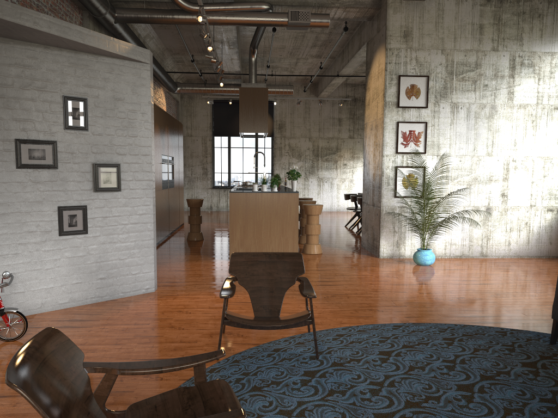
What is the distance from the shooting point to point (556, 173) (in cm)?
915

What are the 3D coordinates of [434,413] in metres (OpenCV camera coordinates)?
(1.03, 1.26, 3.21)

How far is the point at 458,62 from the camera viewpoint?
8821 mm

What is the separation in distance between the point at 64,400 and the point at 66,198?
150 inches

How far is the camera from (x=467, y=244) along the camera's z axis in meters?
9.20

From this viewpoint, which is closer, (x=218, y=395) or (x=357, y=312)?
(x=218, y=395)

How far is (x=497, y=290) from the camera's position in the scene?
664 centimetres

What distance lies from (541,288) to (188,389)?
5860 millimetres

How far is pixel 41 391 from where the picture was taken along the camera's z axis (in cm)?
204

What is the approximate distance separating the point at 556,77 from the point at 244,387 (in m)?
8.57

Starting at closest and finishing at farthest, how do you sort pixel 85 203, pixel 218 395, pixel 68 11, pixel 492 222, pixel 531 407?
1. pixel 218 395
2. pixel 531 407
3. pixel 85 203
4. pixel 68 11
5. pixel 492 222

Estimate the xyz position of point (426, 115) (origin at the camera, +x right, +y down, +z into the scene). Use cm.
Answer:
(271, -201, 889)

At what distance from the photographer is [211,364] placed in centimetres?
402

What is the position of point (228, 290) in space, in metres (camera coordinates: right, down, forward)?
(-0.46, 0.59, 4.33)

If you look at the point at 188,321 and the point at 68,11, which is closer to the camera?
the point at 188,321

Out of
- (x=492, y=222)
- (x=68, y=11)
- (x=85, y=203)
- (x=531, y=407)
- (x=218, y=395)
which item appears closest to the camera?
(x=218, y=395)

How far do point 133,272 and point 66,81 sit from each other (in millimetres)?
2417

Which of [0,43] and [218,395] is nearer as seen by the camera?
[218,395]

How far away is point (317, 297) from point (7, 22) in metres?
4.47

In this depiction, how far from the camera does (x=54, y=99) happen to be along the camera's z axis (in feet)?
17.6

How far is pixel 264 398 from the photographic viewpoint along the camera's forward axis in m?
3.42

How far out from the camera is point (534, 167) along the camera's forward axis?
29.9 ft

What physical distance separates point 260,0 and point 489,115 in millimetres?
4718
